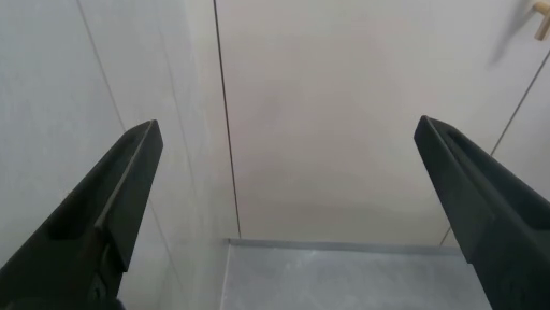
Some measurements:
Is the spot at [307, 65] farther from the camera than the spot at [156, 60], or is it the other way around?
A) the spot at [156, 60]
B) the spot at [307, 65]
=> B
does the spot at [318, 89] sit further than 8 inches away from the lens
A) No
B) Yes
=> B
What distance is the spot at [437, 33] from the camera at?
A) 11.3 inches
B) 16.6 inches
=> B
How far from the camera would you say the spot at [275, 121] is?
A) 9.5 inches
B) 20.5 inches
=> B
the spot at [68, 6] vs the spot at [393, 217], which is further away
A) the spot at [393, 217]
B) the spot at [68, 6]
=> A
